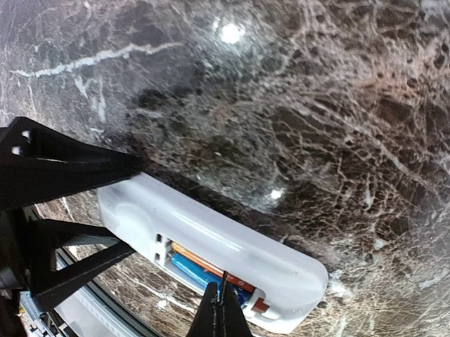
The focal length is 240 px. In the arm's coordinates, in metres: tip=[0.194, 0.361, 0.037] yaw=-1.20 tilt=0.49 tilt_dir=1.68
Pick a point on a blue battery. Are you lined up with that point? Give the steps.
Blue battery: pixel (195, 272)
Where the gripper would land: (242, 258)
Gap right in the picture ≈ -0.015 m
Gap up in the picture ≈ -0.001 m
Picture right, in the arm's axes = (cos(yaw), sin(yaw)) = (cos(-1.20), sin(-1.20)) = (0.362, -0.932)
Picture up, in the arm's axes = (-sin(yaw), cos(yaw)) = (0.932, 0.362)
Move = gap right × picture right + gap up × picture up = -0.015 × (0.362, -0.932) + (-0.001) × (0.932, 0.362) = (-0.006, 0.014) m
New position = tip + move = (0.194, 0.361) + (-0.006, 0.014) = (0.188, 0.375) m
Distance to move = √((-0.006)² + 0.014²) = 0.015 m
Lined up (within 0.02 m)? 0.015 < 0.02, so yes
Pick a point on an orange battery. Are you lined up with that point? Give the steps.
Orange battery: pixel (209, 267)
Where the gripper would land: (242, 258)
Gap right in the picture ≈ -0.009 m
Gap up in the picture ≈ 0.005 m (as if seen from straight overhead; perspective puts the point's pixel below the landing spot)
Picture right, in the arm's axes = (cos(yaw), sin(yaw)) = (cos(-1.20), sin(-1.20)) = (0.362, -0.932)
Picture up, in the arm's axes = (-sin(yaw), cos(yaw)) = (0.932, 0.362)
Move = gap right × picture right + gap up × picture up = -0.009 × (0.362, -0.932) + 0.005 × (0.932, 0.362) = (0.001, 0.010) m
New position = tip + move = (0.194, 0.361) + (0.001, 0.010) = (0.195, 0.371) m
Distance to move = √(0.001² + 0.010²) = 0.010 m
Lined up (within 0.02 m)? 0.010 < 0.02, so yes
